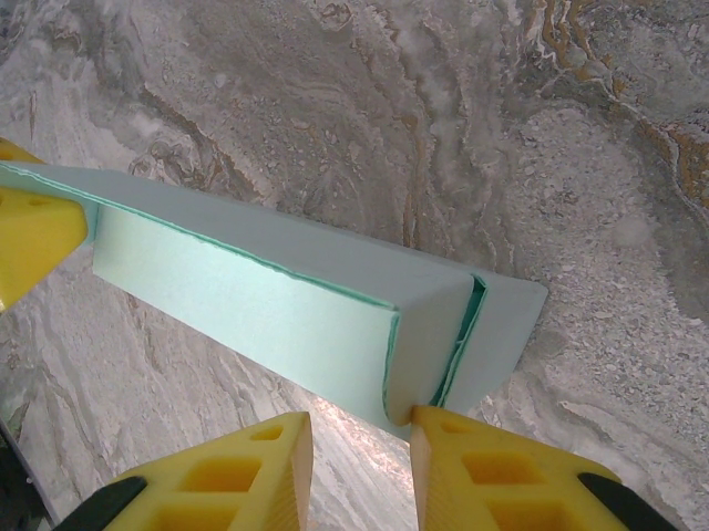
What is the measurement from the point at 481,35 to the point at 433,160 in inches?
2.49

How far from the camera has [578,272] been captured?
0.178m

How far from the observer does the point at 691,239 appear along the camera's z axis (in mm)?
160

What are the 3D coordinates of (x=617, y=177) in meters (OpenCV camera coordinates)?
(0.106, -0.036, 0.174)

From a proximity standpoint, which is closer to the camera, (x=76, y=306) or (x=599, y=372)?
(x=599, y=372)

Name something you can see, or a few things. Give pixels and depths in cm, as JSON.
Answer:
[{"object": "box", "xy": [278, 299], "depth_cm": 10.7}]

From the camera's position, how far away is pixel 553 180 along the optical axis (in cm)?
18.5

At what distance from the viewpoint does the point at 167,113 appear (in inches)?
12.59

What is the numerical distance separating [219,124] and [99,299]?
17.4 cm

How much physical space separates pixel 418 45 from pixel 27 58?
0.443 meters

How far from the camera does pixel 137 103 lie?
34.0cm

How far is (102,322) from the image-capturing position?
1.107ft

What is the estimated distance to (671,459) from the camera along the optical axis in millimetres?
157

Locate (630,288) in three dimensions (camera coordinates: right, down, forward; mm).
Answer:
(108, 9, 168)

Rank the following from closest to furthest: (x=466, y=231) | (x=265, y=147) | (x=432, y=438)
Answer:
(x=432, y=438), (x=466, y=231), (x=265, y=147)

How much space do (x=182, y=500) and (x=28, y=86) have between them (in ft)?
1.746

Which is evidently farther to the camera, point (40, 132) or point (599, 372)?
point (40, 132)

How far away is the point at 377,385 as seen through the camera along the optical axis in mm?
92
